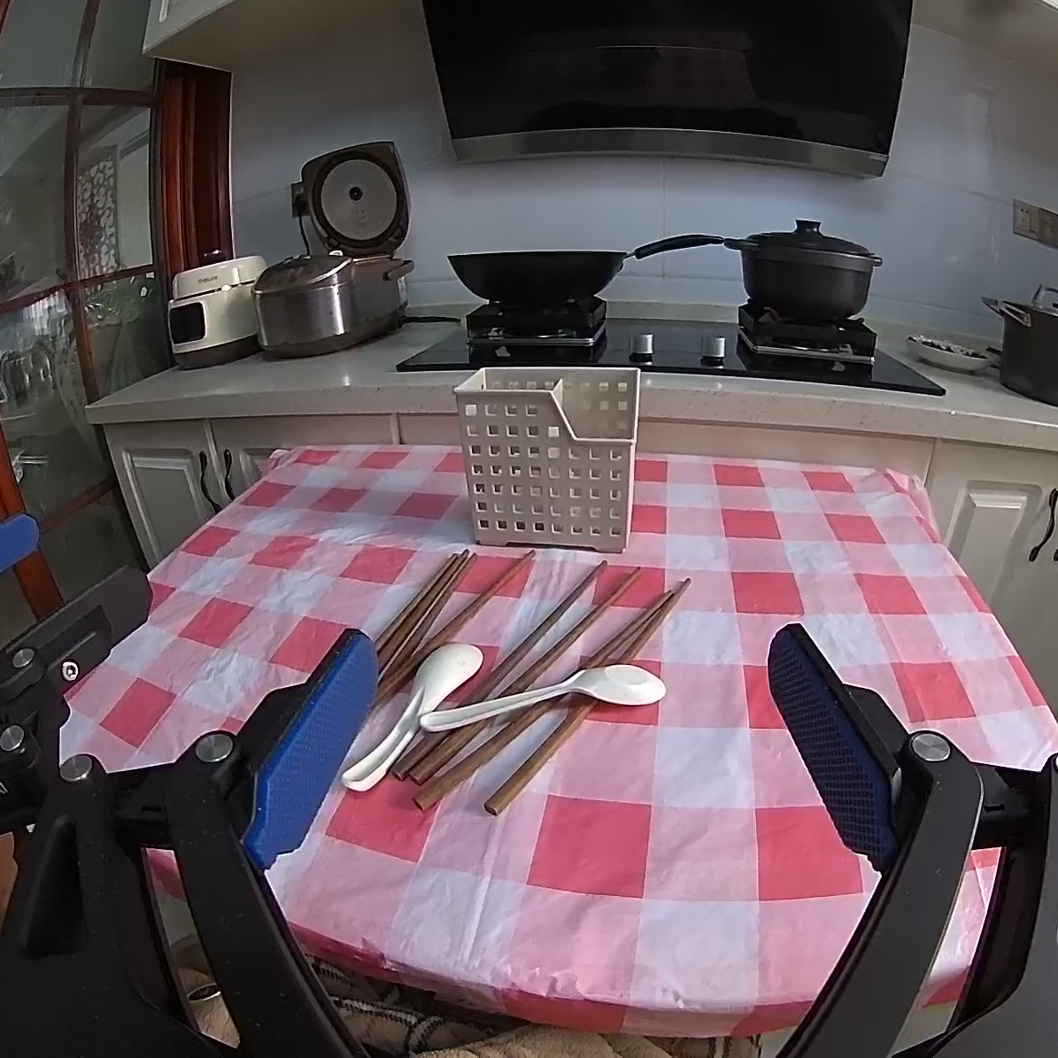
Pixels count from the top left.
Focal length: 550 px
1. Would the cream perforated utensil basket go between two walls 3.5 in apart? True or false?
False
2. The larger white spoon seen at (621,683) or the black pot seen at (1030,364), farther from camera? Reply in plain English.
It would be the black pot.
3. Could you estimate how far the cream perforated utensil basket is from the camera? Reply in plain English.
17.5 in from the camera.
